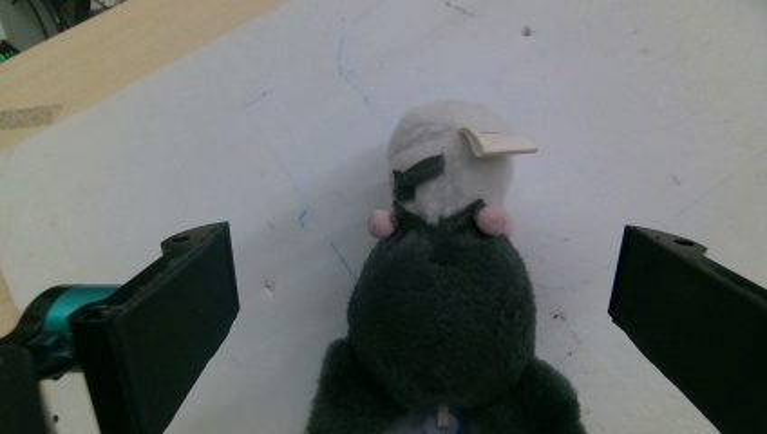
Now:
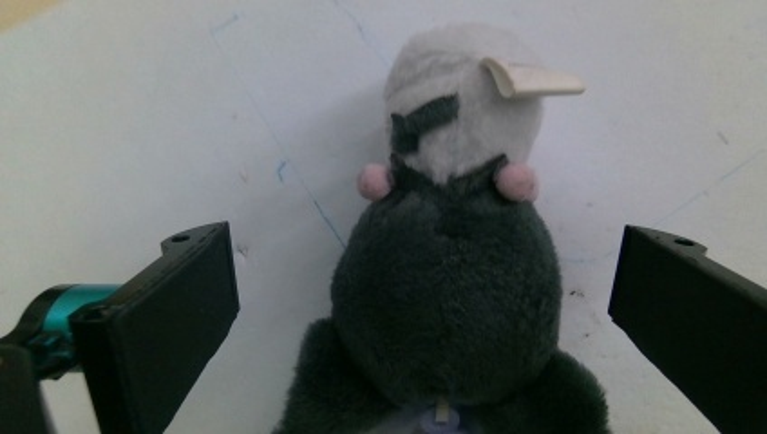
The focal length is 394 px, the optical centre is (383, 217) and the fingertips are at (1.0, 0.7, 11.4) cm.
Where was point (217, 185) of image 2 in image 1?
[249, 231]
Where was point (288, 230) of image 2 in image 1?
[309, 267]
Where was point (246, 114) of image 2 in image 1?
[273, 172]
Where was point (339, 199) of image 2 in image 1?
[351, 240]
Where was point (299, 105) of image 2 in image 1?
[317, 164]
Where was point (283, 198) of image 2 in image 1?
[304, 240]
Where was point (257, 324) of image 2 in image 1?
[283, 349]
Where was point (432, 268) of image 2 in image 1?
[428, 289]
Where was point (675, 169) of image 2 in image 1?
[637, 207]
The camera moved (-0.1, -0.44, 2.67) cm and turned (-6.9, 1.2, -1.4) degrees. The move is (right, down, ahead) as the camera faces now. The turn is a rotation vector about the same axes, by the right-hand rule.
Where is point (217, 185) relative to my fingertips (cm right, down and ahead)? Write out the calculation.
Match in image 1: (249, 231)
Lens distortion: small
Without the rotation = (249, 231) rotated by (6.9, -1.2, 1.4) degrees = (240, 180)
Disparity in x = 240 - 217 = 23 px
Pixels from centre = 240 - 383 = -143 px
Depth = (focal length * move right - pixels from centre * move ahead) / disparity = (394 * (-0.1) - (-143) * 2.67) / 23 = (-39.4 - (-381.81)) / 23 = 342.41 / 23 = 14.9 cm
Right of the camera = (x - centre x) * depth / focal length = (217 - 383) * 14.9 / 394 = -6.3 cm
Down from the camera = (y - centre y) * depth / focal length = (185 - 217) * 14.9 / 394 = -1.2 cm
Offset = (right, down, depth) - fingertips = (-6.3, -1.2, 14.9) - (1.0, 0.7, 11.4) = (-7.3, -1.9, 3.5) cm
Would closing now pinch that exact spot? no
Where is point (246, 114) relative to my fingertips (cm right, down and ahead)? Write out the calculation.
Match in image 1: (273, 172)
Lens distortion: small
Without the rotation = (273, 172) rotated by (6.9, -1.2, 1.4) degrees = (263, 120)
Disparity in x = 263 - 246 = 17 px
Pixels from centre = 263 - 383 = -120 px
Depth = (focal length * move right - pixels from centre * move ahead) / disparity = (394 * (-0.1) - (-120) * 2.67) / 17 = (-39.4 - (-320.4)) / 17 = 281 / 17 = 16.5 cm
Right of the camera = (x - centre x) * depth / focal length = (246 - 383) * 16.5 / 394 = -5.7 cm
Down from the camera = (y - centre y) * depth / focal length = (114 - 217) * 16.5 / 394 = -4.3 cm
Offset = (right, down, depth) - fingertips = (-5.7, -4.3, 16.5) - (1.0, 0.7, 11.4) = (-6.7, -5.0, 5.1) cm
Would closing now pinch that exact spot? no
